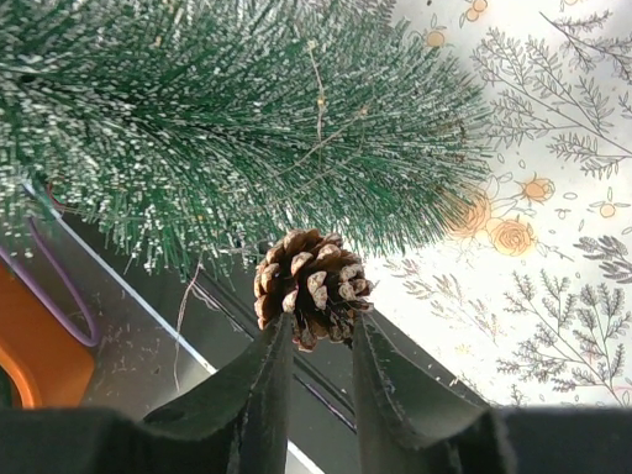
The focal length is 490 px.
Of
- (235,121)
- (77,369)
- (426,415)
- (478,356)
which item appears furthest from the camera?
(77,369)

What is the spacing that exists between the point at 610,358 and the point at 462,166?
176mm

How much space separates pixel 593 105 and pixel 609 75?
20 mm

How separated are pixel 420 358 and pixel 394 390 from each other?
13.10 inches

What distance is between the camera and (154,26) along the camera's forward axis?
0.15 m

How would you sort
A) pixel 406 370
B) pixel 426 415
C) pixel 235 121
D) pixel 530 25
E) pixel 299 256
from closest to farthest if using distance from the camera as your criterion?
pixel 426 415
pixel 406 370
pixel 299 256
pixel 235 121
pixel 530 25

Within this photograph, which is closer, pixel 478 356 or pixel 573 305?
pixel 573 305

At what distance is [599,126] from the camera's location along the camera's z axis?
0.32 meters

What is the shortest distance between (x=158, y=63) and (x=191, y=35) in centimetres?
1.4

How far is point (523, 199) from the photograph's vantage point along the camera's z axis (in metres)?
0.35

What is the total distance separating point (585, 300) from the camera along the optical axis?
1.113ft

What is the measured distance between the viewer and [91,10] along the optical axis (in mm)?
146

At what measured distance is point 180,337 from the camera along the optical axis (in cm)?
49.9

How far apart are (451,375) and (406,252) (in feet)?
0.36

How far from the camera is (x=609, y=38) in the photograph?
12.47 inches

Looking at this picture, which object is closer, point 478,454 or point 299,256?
point 478,454

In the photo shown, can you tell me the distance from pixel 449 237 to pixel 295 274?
258 millimetres

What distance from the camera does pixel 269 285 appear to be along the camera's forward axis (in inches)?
5.55

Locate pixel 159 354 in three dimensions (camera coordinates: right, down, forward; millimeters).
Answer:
(-167, 126, 514)

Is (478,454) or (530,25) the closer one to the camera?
(478,454)

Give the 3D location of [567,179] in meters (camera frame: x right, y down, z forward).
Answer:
(0.176, -0.040, 0.336)

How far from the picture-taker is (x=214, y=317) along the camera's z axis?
0.48 m

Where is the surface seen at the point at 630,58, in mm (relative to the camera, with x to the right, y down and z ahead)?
(204, -116, 313)
